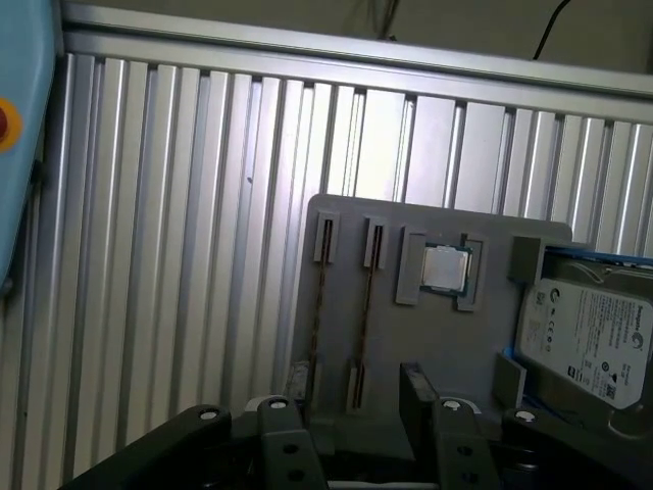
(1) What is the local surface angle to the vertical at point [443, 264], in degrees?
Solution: 80
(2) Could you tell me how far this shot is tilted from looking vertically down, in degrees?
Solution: 3
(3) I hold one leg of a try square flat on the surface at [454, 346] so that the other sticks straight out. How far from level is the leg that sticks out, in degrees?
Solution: 89
